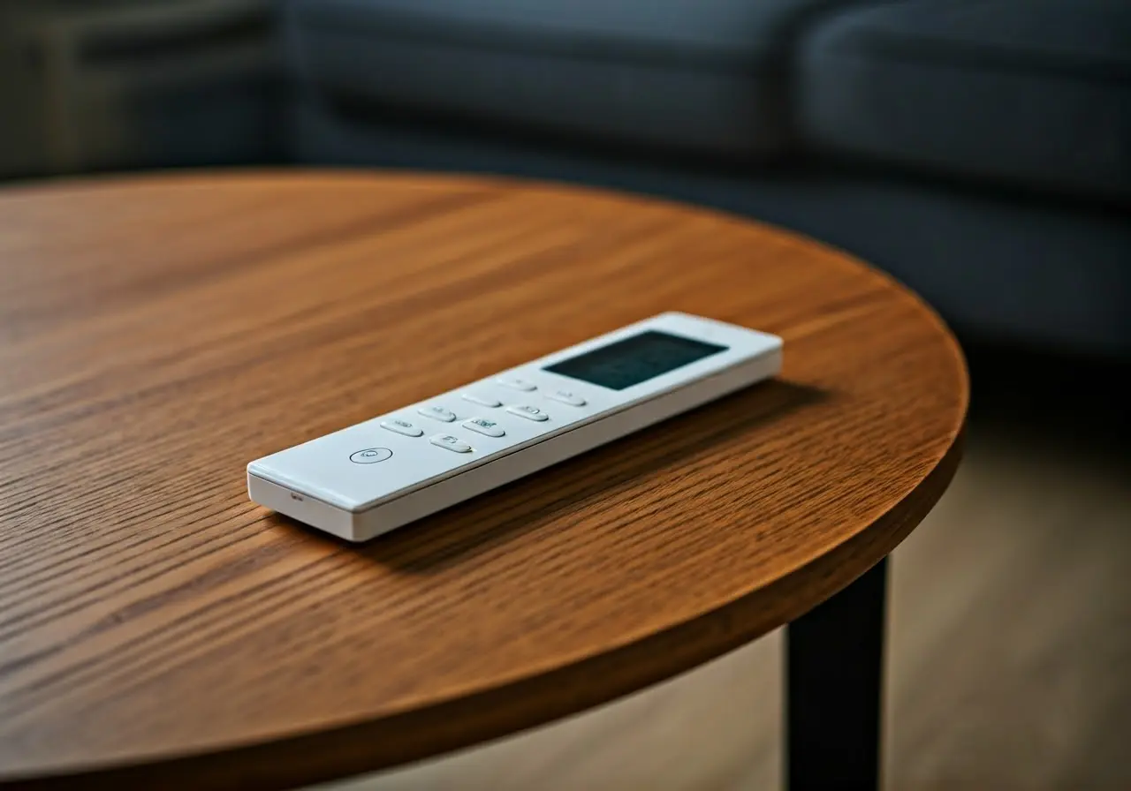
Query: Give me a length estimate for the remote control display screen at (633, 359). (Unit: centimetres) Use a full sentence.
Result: The span of the remote control display screen at (633, 359) along its longest direction is 5.2 centimeters.
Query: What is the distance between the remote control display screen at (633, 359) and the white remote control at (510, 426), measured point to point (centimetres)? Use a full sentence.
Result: From the remote control display screen at (633, 359) to the white remote control at (510, 426) it is 6.7 centimeters.
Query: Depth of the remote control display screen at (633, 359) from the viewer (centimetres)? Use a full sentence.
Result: The estimated depth of the remote control display screen at (633, 359) from the camera is 62.5 centimeters.
